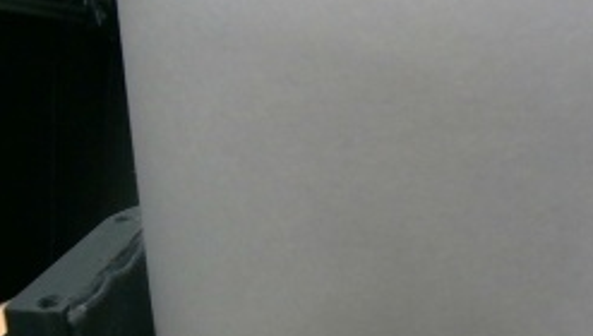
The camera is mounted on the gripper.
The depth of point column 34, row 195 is 144.0 cm.
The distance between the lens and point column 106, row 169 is 162.2 cm.
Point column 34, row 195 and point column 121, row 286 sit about 152.1 cm from each other.
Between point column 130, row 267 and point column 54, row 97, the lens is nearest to point column 130, row 267.
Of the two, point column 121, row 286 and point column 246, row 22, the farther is point column 121, row 286.
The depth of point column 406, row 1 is 4.4 cm.
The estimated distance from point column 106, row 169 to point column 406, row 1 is 167.8 cm.
